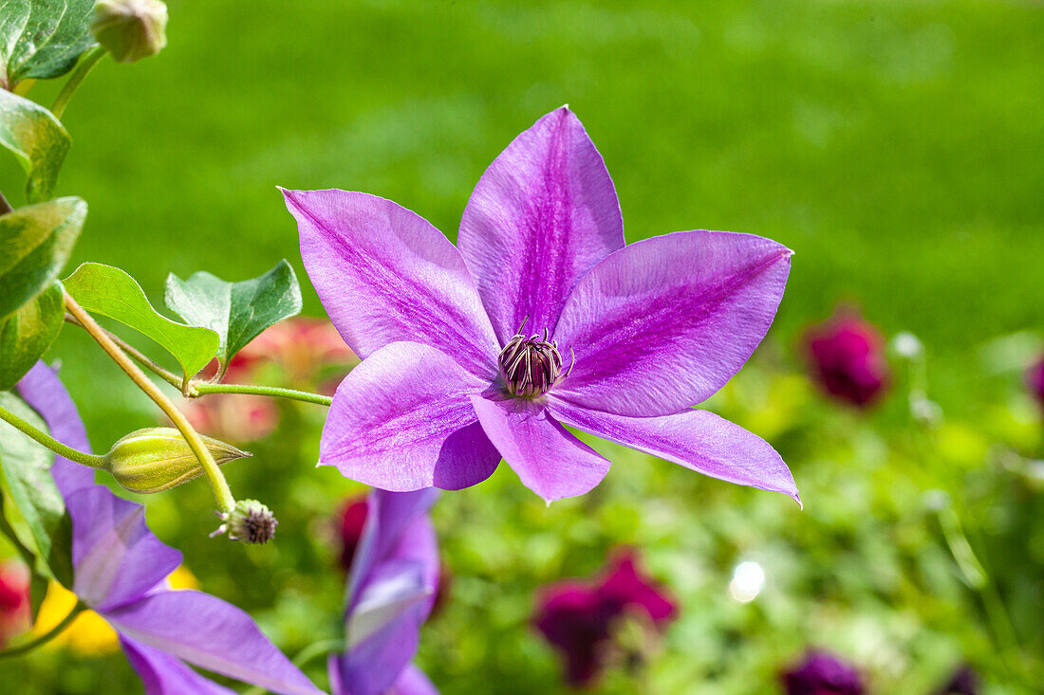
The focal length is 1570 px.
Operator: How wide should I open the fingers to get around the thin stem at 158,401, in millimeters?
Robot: 3 mm
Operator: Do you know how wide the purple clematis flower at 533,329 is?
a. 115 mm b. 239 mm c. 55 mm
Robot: a.
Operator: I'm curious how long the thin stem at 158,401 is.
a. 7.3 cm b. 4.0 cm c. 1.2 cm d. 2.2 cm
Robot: a.
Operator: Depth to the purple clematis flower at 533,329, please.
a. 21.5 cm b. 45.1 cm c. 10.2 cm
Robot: b.
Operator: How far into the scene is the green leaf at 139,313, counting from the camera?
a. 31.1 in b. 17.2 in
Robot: b.
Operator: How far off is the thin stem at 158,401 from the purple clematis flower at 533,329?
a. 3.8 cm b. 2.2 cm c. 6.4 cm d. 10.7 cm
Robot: d.
